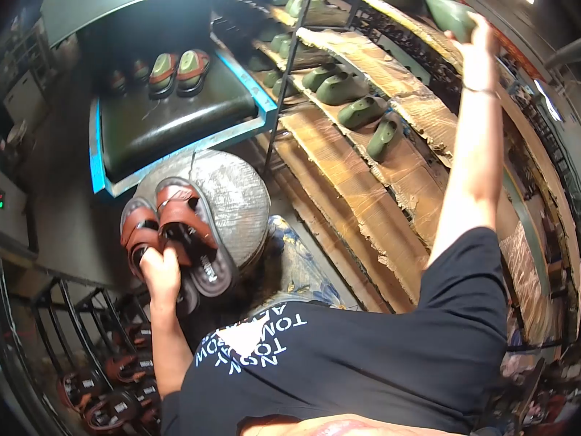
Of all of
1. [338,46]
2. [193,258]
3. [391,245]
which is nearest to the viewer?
[193,258]

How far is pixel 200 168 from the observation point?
0.526 metres

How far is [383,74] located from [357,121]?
17.4 cm

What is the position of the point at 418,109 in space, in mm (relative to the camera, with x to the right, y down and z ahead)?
(315, -265, 437)

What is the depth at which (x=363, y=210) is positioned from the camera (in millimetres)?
766

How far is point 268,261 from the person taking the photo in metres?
0.664

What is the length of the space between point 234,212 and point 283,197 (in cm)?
75.3

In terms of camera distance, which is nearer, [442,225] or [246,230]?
[442,225]

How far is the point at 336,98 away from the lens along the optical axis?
62.6cm

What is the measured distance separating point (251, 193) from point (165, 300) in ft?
1.014

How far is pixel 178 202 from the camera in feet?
1.308

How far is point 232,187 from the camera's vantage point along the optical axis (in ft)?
1.719

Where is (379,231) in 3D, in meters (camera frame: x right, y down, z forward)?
(0.314, 0.048, 0.753)

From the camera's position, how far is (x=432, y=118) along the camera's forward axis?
434mm

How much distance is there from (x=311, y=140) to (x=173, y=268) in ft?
2.276

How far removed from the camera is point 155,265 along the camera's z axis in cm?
32.5

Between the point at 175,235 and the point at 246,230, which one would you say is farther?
the point at 246,230

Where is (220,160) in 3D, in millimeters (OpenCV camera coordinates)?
(-182, -149, 545)

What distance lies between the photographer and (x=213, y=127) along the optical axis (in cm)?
62.8

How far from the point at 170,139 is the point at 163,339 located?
1.711 feet

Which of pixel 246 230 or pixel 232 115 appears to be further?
pixel 232 115

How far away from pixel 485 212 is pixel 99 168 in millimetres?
856

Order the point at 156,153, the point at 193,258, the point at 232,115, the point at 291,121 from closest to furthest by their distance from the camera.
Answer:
the point at 193,258 → the point at 156,153 → the point at 232,115 → the point at 291,121
